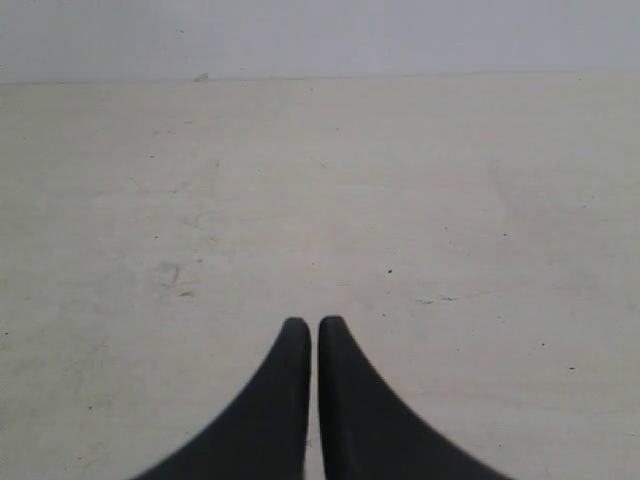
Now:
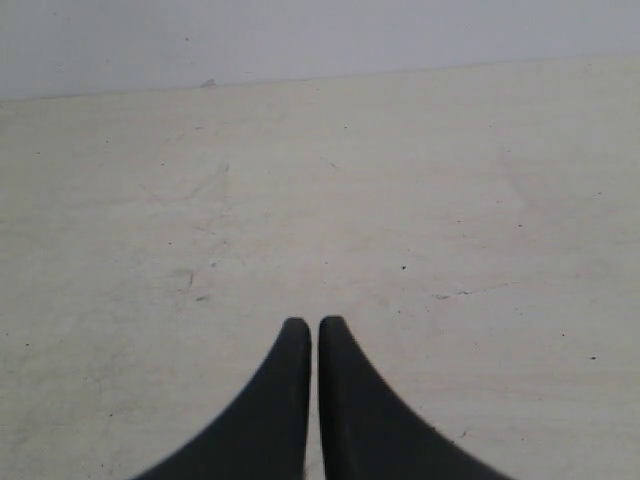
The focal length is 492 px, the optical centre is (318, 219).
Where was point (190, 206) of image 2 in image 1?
[178, 200]
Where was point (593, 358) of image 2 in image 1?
[571, 368]
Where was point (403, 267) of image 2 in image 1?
[389, 271]
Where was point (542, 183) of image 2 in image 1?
[528, 194]
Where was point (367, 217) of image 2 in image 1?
[355, 220]
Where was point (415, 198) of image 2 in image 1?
[404, 203]
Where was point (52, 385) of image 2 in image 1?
[30, 375]
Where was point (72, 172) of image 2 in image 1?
[59, 160]
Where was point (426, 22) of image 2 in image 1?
[421, 29]
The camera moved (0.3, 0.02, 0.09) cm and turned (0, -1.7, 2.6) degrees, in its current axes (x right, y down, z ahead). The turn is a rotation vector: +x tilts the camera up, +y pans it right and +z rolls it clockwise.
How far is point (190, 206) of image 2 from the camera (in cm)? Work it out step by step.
In image 1: (178, 200)
Lens distortion: small
Without the rotation = (178, 200) rotated by (0, 1.7, -2.6) degrees = (193, 206)
Parallax in x = 193 - 190 = 3 px, too small to triangulate
Estimated depth: about 45.6 cm
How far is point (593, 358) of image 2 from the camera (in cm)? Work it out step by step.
In image 1: (571, 368)
Lens distortion: small
Without the rotation = (571, 368) rotated by (0, 1.7, -2.6) degrees = (596, 358)
Parallax in x = 596 - 593 = 3 px, too small to triangulate
Estimated depth: about 28.8 cm
